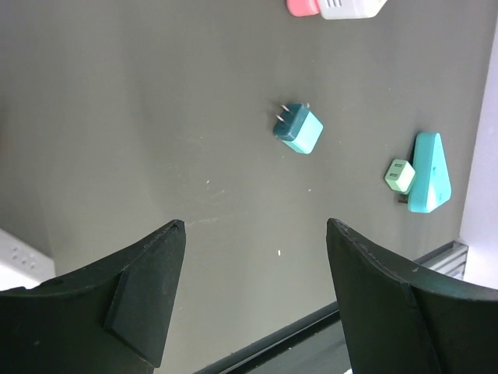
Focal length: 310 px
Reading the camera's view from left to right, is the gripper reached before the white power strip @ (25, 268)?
no
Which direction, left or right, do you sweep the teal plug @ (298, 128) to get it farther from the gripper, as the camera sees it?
right
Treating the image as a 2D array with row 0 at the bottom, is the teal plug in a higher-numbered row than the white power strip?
yes
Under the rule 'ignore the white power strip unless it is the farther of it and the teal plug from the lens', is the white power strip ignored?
yes
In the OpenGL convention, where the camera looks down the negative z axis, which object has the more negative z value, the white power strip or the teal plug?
the teal plug
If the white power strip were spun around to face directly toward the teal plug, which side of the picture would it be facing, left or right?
right
